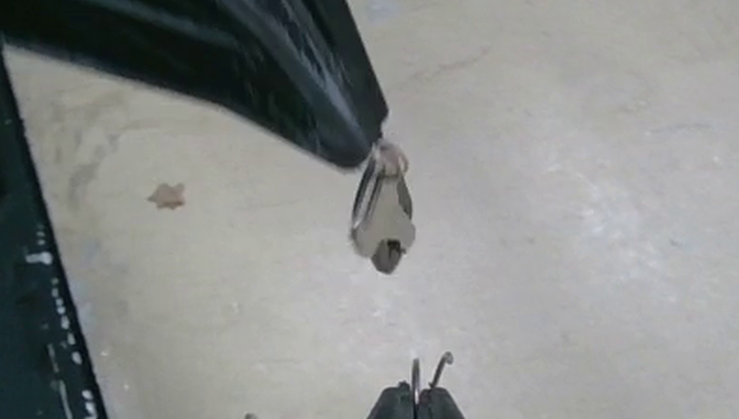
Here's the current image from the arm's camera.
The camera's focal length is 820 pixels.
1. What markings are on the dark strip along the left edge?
White flecks and spots
2. I'm trying to figure out if the point at (616, 367) or the point at (363, 229) is closer to the camera. Which?
point at (363, 229)
3. How much extra depth does the point at (17, 137) have over the point at (565, 333), in centimeters? Leave out the unit.
8.4
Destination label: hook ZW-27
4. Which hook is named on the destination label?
Hook ZW-27
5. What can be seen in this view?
A glossy black object, a small hanging metallic item, a pale surface, a dark edge strip, a small brown patch and gripper tips
6. The point at (204, 135) is further than the point at (384, 217) by how much, in centimeters? Leave out the unit.
20.6
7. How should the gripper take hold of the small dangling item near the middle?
Approach it slowly and pinch it gently, since it may swing if bumped.
